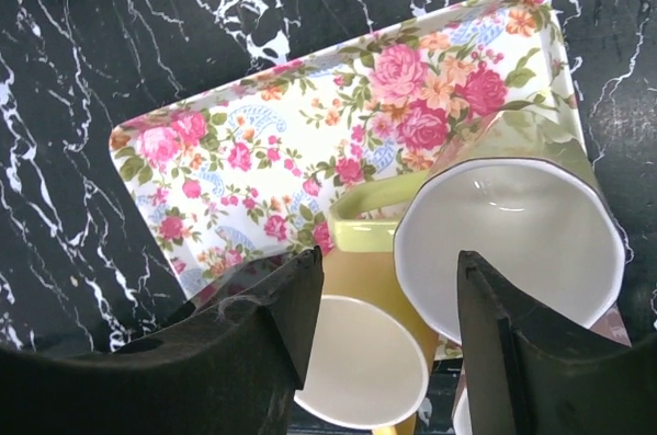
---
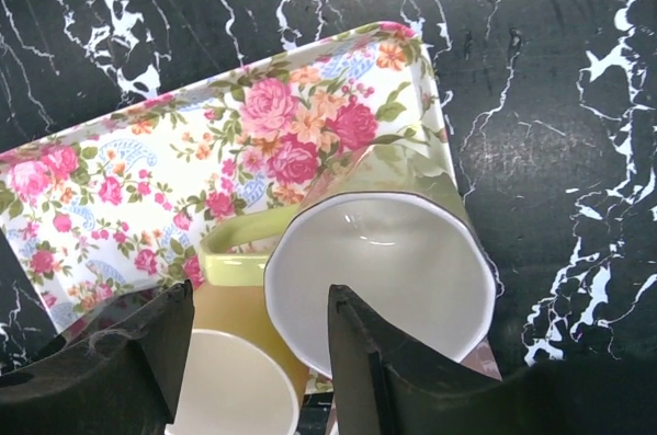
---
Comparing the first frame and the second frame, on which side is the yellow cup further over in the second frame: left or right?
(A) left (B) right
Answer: (A)
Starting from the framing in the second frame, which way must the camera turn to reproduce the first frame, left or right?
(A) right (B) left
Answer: (B)
